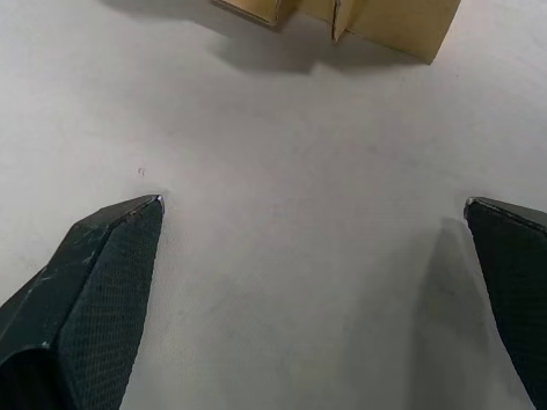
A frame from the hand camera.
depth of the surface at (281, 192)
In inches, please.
4.3in
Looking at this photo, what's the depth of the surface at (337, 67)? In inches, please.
5.2in
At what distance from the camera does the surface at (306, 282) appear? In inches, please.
3.9in
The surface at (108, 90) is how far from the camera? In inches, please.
4.9in
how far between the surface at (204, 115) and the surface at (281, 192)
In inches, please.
1.2in
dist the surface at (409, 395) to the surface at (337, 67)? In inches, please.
3.5in
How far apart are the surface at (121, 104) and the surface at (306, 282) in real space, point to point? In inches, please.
2.7in
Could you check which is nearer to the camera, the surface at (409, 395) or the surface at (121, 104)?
the surface at (409, 395)
